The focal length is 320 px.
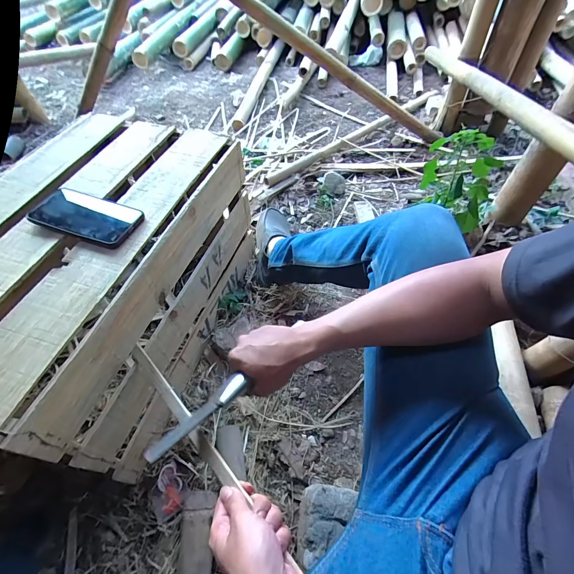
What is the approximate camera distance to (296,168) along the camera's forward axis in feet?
3.733

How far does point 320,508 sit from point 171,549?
27.4 cm

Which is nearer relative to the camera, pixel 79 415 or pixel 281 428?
pixel 79 415

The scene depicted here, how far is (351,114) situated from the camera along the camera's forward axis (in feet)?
4.539

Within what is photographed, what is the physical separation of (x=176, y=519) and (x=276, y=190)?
89.4cm

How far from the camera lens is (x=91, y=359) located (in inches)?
15.26

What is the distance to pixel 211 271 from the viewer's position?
65.7 centimetres

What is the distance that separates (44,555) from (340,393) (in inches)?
22.78

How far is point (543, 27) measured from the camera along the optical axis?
0.896 meters

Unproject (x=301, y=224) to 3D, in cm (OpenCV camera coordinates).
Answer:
(4.7, -20.1, 101.1)

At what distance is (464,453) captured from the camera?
1.135ft

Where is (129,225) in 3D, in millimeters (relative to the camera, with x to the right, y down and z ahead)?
(-227, -88, 454)

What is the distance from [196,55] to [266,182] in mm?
1328

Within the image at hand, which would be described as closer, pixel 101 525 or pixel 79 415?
pixel 79 415

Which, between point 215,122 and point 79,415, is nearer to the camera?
point 79,415

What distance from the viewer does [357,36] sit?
1.700 meters

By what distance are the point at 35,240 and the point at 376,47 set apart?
172.8cm

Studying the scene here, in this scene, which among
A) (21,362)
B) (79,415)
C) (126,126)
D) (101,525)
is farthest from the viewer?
(126,126)

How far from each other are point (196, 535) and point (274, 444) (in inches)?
7.33

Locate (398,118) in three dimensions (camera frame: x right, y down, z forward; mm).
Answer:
(408, -616, 1153)

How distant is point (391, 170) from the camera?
1.121 m

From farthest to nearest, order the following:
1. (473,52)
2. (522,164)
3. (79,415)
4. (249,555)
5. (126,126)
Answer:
1. (473,52)
2. (522,164)
3. (126,126)
4. (79,415)
5. (249,555)

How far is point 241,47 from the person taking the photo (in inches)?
75.97
